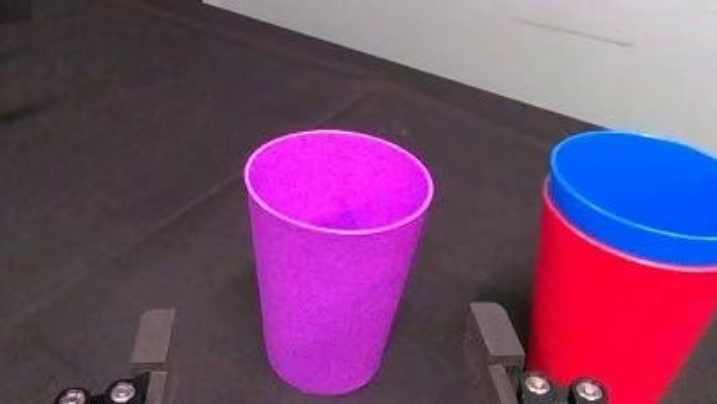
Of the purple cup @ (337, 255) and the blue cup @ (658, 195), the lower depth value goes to the purple cup.
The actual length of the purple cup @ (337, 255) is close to 9.5 centimeters.
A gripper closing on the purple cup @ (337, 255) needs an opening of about 5.4 centimeters.
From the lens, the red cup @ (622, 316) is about 21.7 centimeters away.
